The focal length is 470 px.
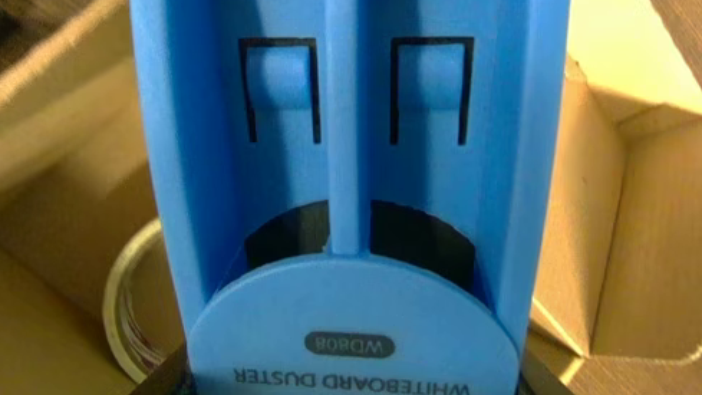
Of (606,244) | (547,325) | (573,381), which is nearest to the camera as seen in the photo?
(547,325)

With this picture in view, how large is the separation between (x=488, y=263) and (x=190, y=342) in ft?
0.149

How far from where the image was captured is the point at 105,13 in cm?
11.7

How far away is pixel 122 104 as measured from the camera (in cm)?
20.0

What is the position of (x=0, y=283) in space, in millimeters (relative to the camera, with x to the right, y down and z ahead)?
(-139, 34, 186)

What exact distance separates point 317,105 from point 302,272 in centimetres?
2.4

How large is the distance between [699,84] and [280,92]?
0.350 meters

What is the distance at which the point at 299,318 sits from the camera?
0.220 ft

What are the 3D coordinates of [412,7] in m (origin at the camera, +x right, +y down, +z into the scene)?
(0.008, -0.025, 0.061)

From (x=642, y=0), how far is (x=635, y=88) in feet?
0.135

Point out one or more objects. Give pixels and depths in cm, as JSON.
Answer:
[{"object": "blue magnetic whiteboard duster", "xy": [346, 96], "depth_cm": 5.9}]

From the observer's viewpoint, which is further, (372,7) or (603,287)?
(603,287)

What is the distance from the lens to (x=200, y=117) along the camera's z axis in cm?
6.5

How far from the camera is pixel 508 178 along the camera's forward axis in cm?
6.1

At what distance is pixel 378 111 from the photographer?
6.6cm

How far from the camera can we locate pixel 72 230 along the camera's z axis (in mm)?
208

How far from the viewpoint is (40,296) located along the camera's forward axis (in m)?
0.200

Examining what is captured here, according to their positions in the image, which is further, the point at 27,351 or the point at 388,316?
the point at 27,351
